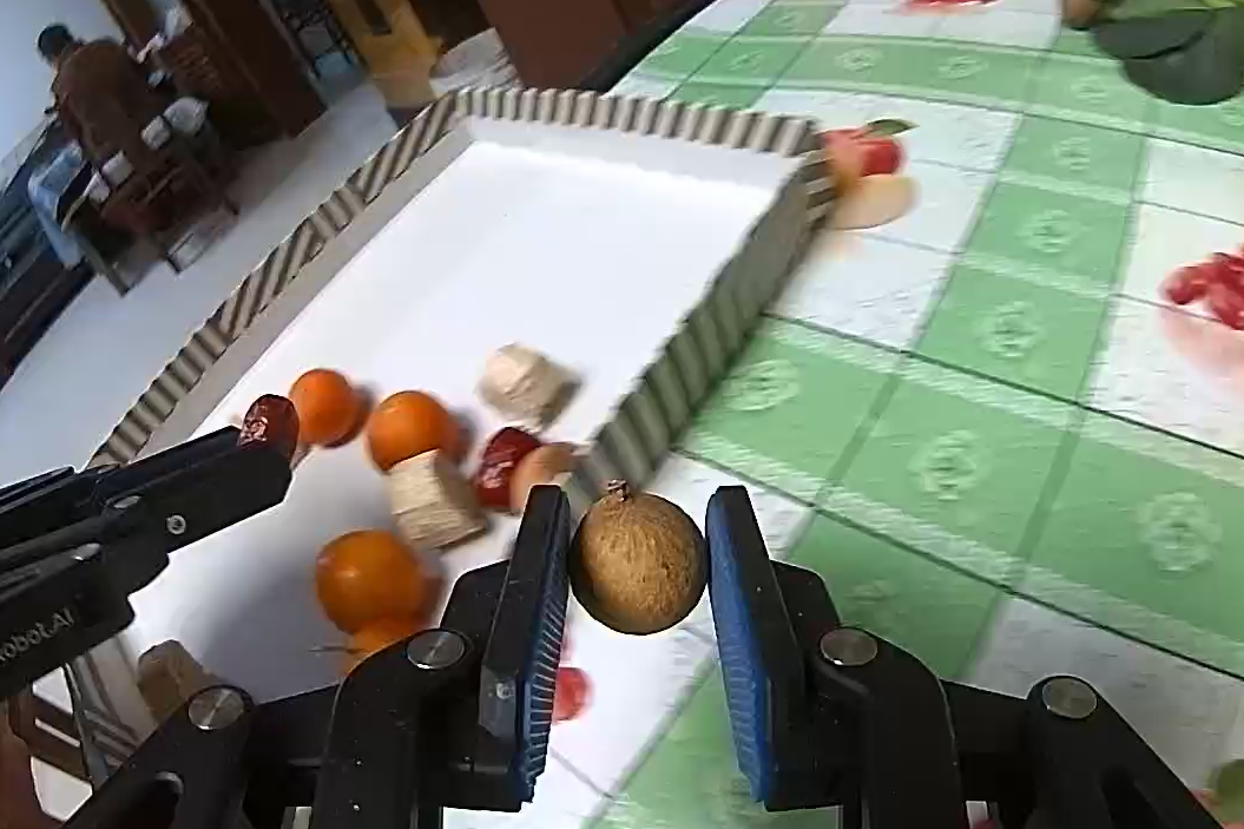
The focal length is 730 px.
Q: In this frame rotated by 180 degrees, is the brown fruit at column 640, row 560 to the left or right of the small orange fruit at column 326, row 401?
A: left
Q: If a detector's box for the small orange fruit at column 326, row 401 landed squarely on the brown fruit at column 640, row 560, is the box displaced to the right or left of where it belongs?
A: right
